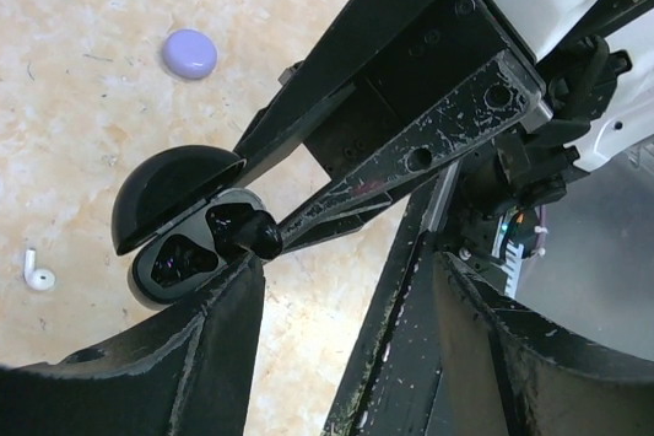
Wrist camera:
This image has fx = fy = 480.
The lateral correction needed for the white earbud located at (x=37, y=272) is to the left.
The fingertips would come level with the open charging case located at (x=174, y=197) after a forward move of 0.6 centimeters.
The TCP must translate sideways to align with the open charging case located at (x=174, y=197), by 4.9 centimeters left.
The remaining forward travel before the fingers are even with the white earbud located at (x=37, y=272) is 9.8 centimeters.
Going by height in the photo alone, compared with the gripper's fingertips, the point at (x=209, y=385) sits lower.
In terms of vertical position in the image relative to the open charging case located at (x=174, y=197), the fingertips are further down.
